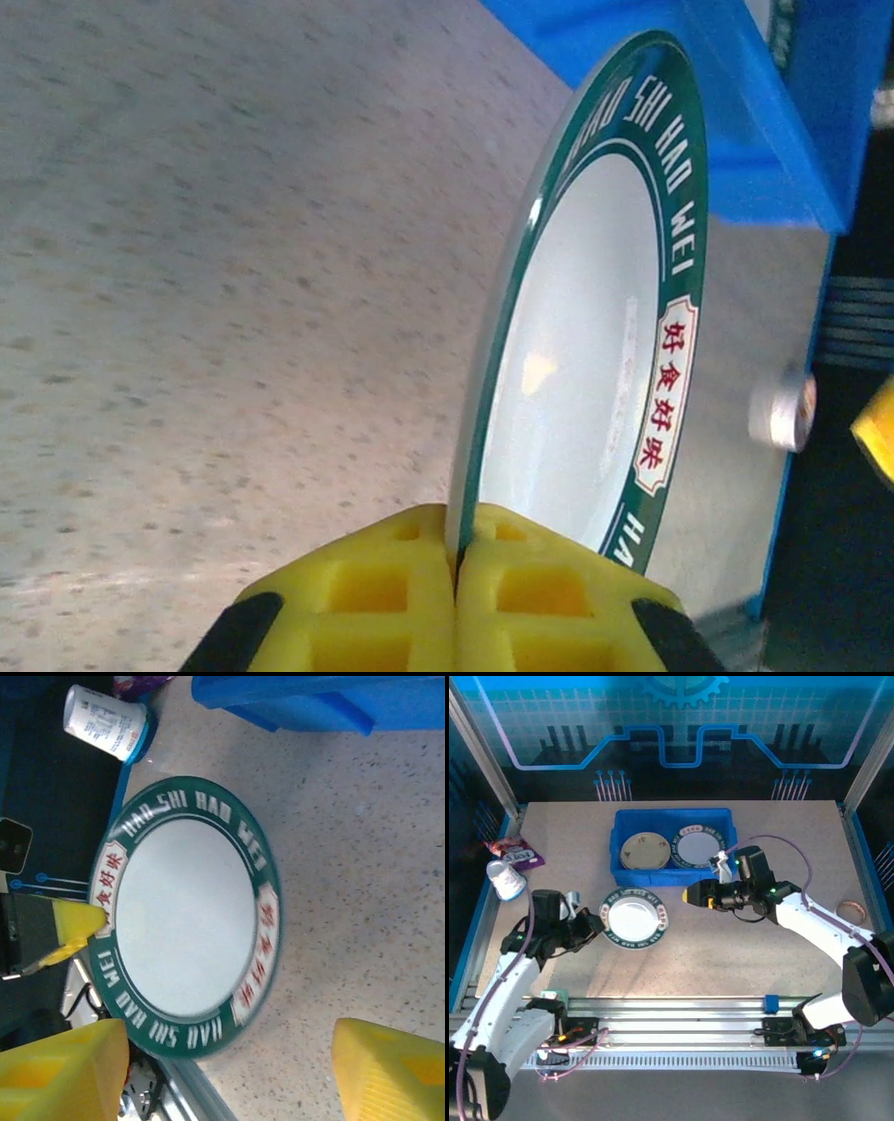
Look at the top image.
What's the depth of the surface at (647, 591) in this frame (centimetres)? About 6.3 centimetres
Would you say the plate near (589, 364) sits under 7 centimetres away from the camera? No
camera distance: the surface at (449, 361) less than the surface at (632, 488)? No
